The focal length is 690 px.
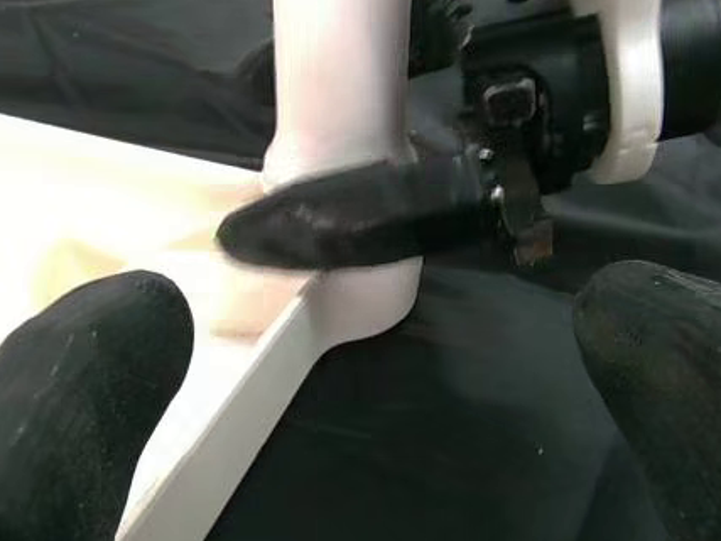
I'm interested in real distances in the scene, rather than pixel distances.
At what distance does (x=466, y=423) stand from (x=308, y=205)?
0.287 feet

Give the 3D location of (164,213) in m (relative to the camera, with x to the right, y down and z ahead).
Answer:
(-0.070, -0.020, 0.242)

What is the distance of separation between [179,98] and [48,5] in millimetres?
150

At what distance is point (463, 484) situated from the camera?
0.196 meters

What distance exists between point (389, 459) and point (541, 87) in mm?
111

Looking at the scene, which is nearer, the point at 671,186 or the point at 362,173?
the point at 362,173

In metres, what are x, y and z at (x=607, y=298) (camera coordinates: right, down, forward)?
(0.034, 0.004, 0.096)

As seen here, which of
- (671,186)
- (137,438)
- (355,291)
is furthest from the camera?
(671,186)

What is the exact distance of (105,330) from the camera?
77 mm

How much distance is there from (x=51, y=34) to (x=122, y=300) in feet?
1.277

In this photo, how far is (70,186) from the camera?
251 mm

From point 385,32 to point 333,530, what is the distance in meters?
0.134

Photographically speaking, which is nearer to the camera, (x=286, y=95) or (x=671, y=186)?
(x=286, y=95)

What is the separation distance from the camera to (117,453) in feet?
0.244

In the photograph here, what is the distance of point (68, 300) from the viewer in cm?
8.7

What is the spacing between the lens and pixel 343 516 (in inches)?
7.38

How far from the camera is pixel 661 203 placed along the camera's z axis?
0.304m

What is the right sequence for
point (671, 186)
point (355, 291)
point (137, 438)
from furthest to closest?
1. point (671, 186)
2. point (355, 291)
3. point (137, 438)

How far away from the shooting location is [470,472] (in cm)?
19.9

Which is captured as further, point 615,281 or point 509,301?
point 509,301

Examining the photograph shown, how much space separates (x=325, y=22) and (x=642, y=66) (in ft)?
0.260

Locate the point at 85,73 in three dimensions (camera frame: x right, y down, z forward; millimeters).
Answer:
(-158, -113, 382)

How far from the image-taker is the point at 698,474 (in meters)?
0.074
